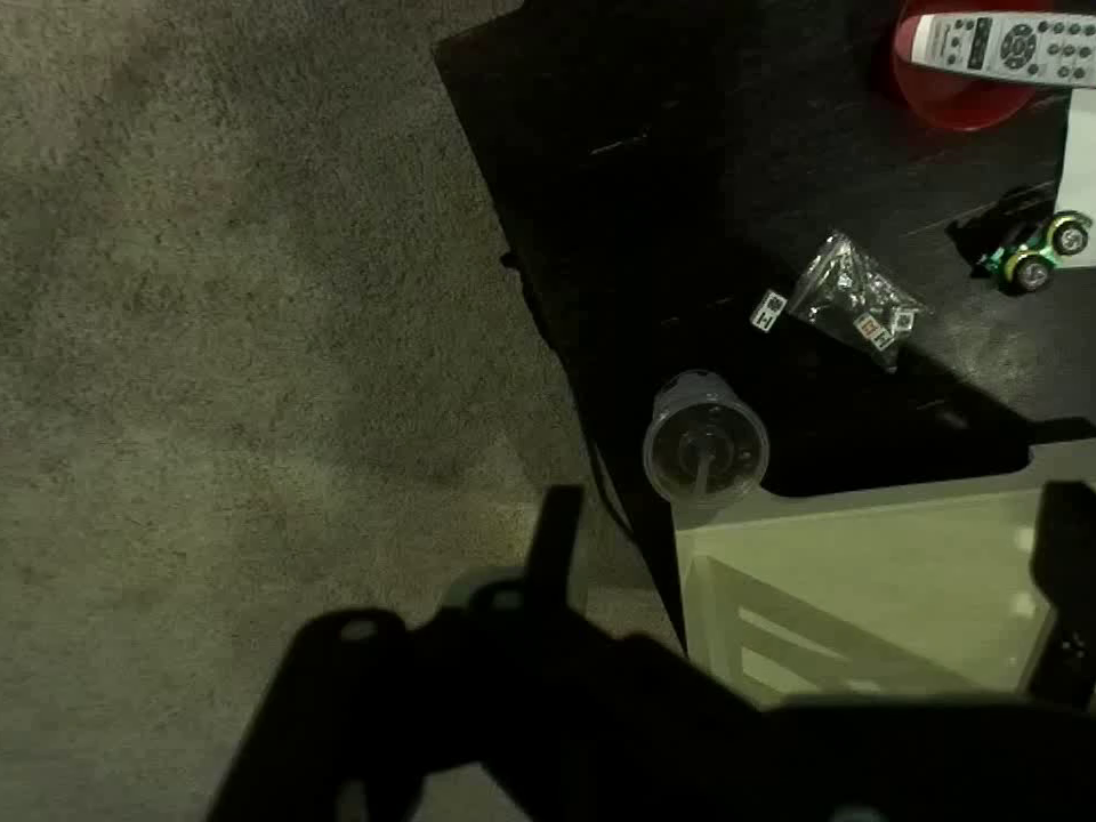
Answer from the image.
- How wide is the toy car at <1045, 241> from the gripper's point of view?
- Roughly 4.8 centimeters.
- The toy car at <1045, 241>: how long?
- Roughly 7.7 centimeters.
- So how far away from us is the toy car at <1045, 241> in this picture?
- Roughly 66.5 centimeters.
